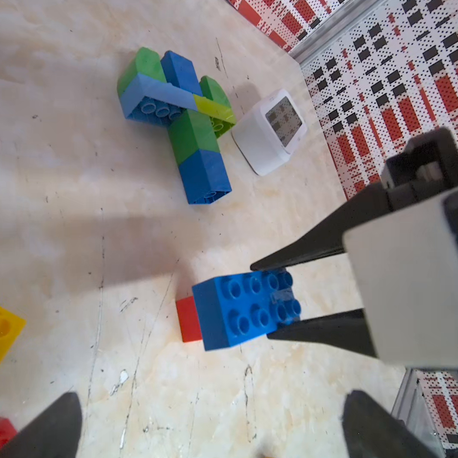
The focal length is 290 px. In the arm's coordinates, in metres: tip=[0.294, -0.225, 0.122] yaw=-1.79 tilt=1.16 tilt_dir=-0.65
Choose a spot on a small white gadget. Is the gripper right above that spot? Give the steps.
Small white gadget: at (270, 132)
Where the gripper would land: (78, 413)
Offset right in the picture ≈ 0.147 m
Offset up in the picture ≈ 0.282 m
Picture right, in the arm's axes = (cos(yaw), sin(yaw)) = (cos(-1.79), sin(-1.79)) = (-0.217, -0.976)
Picture up, in the arm's axes = (-sin(yaw), cos(yaw)) = (0.976, -0.217)
Move = offset right × picture right + offset up × picture up = 0.147 × (-0.217, -0.976) + 0.282 × (0.976, -0.217) = (0.243, -0.205) m
New position = tip + move = (0.294, -0.225) + (0.243, -0.205) = (0.537, -0.430) m
Length of the move = √(0.243² + (-0.205)²) = 0.318 m
Lined up (within 0.02 m)? 0.318 ≥ 0.02, so no
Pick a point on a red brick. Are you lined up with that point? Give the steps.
Red brick: at (187, 319)
Where the gripper would land: (78, 413)
Offset right in the picture ≈ 0.068 m
Offset up in the picture ≈ 0.060 m
Picture right, in the arm's axes = (cos(yaw), sin(yaw)) = (cos(-1.79), sin(-1.79)) = (-0.217, -0.976)
Picture up, in the arm's axes = (-sin(yaw), cos(yaw)) = (0.976, -0.217)
Move = offset right × picture right + offset up × picture up = 0.068 × (-0.217, -0.976) + 0.060 × (0.976, -0.217) = (0.044, -0.079) m
New position = tip + move = (0.294, -0.225) + (0.044, -0.079) = (0.338, -0.304) m
Length of the move = √(0.044² + (-0.079)²) = 0.090 m
Lined up (within 0.02 m)? 0.090 ≥ 0.02, so no
